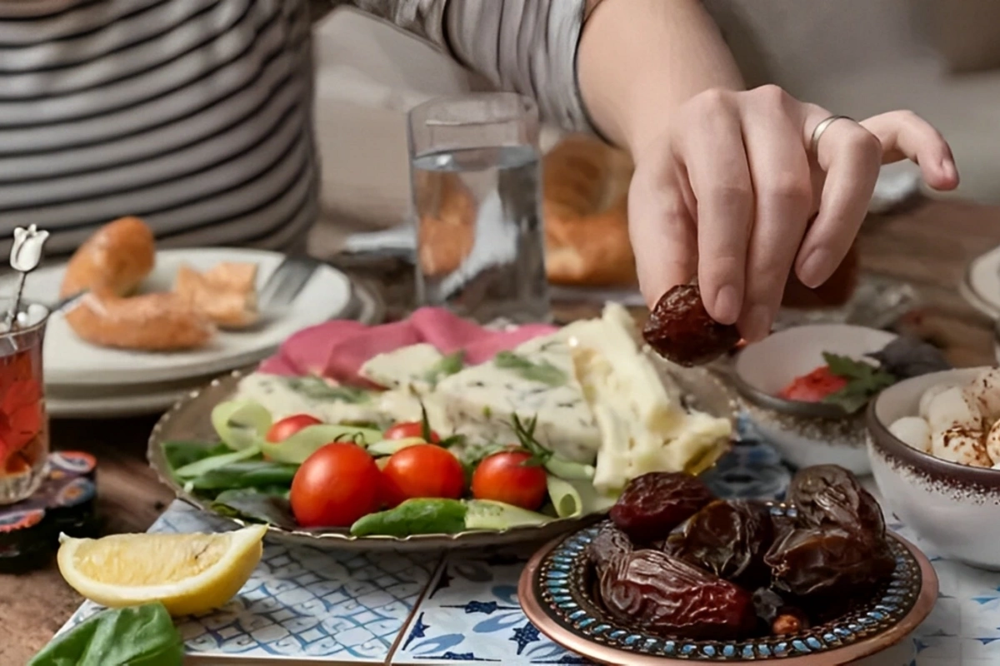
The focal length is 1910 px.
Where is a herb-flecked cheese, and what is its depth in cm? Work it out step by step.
Pixel: (526, 400)
Edges: (438, 387), (592, 415)
Size in pixels = √((592 − 438)² + (415 − 387)²) = 157 px
Real size ≈ 6.1 cm
Distance from the camera = focal length × real size / size in pixels = 1910 × 6.1 / 157 = 74.2 cm
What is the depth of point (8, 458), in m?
0.716
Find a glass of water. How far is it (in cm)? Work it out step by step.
Pixel: (479, 206)
Edges: (467, 95), (491, 320)
Size in pixels = √((491 − 467)² + (320 − 95)²) = 226 px
Real size ≈ 11.0 cm
Distance from the camera = focal length × real size / size in pixels = 1910 × 11.0 / 226 = 93.0 cm
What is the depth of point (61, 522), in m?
0.717
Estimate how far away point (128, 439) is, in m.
0.824
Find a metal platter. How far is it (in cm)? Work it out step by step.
Pixel: (223, 389)
Edges: (155, 469), (723, 452)
Size in pixels = √((723 − 155)² + (469 − 452)²) = 568 px
Real size ≈ 23.0 cm
Distance from the camera = focal length × real size / size in pixels = 1910 × 23.0 / 568 = 77.3 cm
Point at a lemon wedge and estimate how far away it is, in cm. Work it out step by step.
Pixel: (162, 567)
Edges: (60, 571), (256, 565)
Size in pixels = √((256 − 60)² + (571 − 565)²) = 196 px
Real size ≈ 6.8 cm
Distance from the camera = focal length × real size / size in pixels = 1910 × 6.8 / 196 = 66.3 cm
